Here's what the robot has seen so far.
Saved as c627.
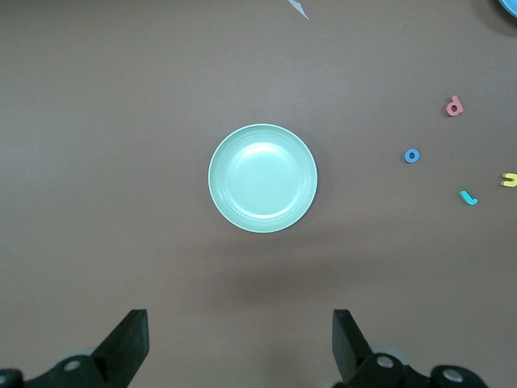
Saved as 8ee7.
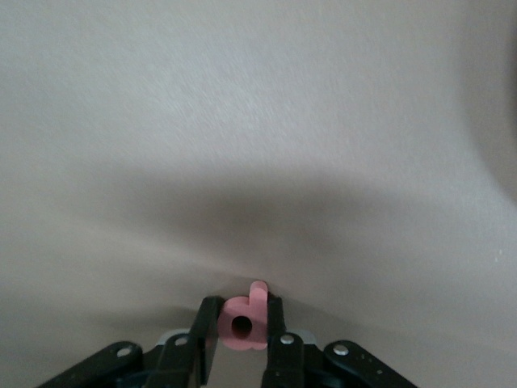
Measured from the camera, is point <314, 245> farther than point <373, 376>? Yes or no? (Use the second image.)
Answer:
Yes.
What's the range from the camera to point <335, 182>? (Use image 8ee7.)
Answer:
15.2 centimetres.
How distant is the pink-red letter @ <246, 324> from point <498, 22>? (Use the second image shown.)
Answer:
18.5 centimetres.
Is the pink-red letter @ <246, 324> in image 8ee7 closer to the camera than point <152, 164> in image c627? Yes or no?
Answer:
Yes.
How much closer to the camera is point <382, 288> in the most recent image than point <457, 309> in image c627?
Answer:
43.5 centimetres.
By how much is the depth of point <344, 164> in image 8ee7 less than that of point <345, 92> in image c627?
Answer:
41.0 centimetres.
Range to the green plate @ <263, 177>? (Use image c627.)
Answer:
58.4 centimetres.
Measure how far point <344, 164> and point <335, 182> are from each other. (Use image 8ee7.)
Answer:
1.0 centimetres.
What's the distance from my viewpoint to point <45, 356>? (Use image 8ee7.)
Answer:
16.1 centimetres.
